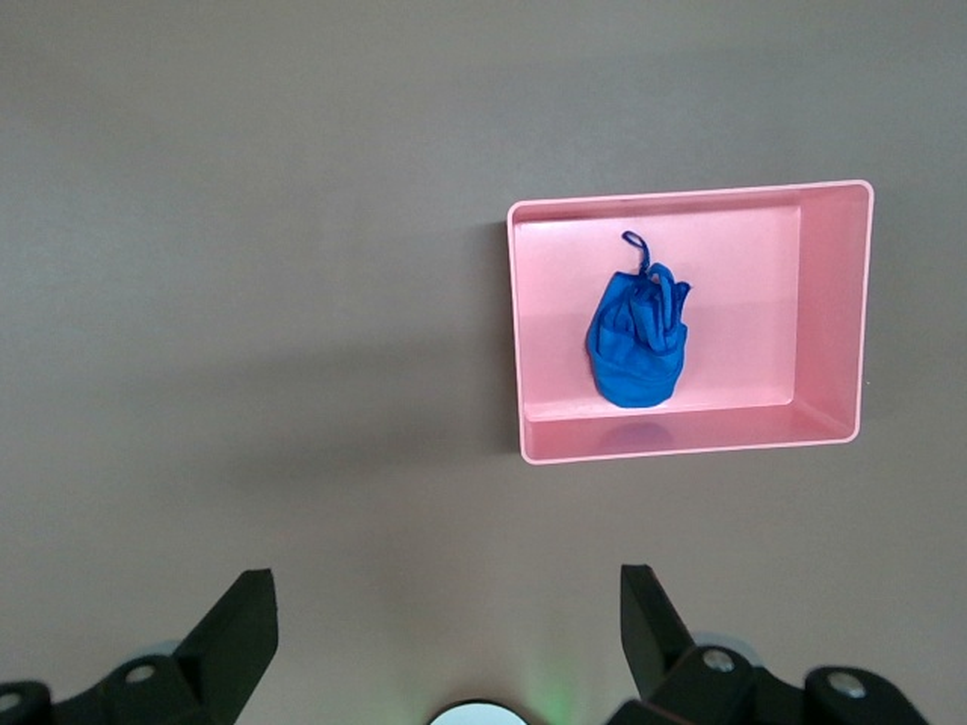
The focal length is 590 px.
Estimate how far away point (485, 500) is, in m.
0.66
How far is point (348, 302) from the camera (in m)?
0.62
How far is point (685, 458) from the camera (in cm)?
65.4
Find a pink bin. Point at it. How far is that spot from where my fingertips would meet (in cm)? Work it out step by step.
Where the fingertips would meet: pixel (448, 577), depth ≈ 16.4 cm
Pink bin: pixel (774, 257), depth ≈ 60.9 cm
Ahead = object depth - fingertip depth = 60.9 - 16.4 = 44.5 cm
Right of the fingertips ≈ 31.1 cm
Down from the fingertips ≈ -17.2 cm
Straight-line distance = √(ahead² + right² + down²) = √(44.5² + 31.1² + (-17.2)²) = 56.9 cm
